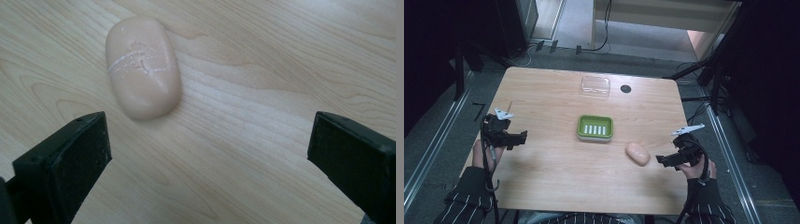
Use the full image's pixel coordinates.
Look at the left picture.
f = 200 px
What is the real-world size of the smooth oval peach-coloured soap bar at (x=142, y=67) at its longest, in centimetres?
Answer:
It comes to about 9cm.
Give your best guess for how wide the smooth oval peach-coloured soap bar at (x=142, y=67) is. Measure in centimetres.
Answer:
Looks like 6cm.
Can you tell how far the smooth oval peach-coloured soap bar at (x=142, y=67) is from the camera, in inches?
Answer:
The depth is 6in.
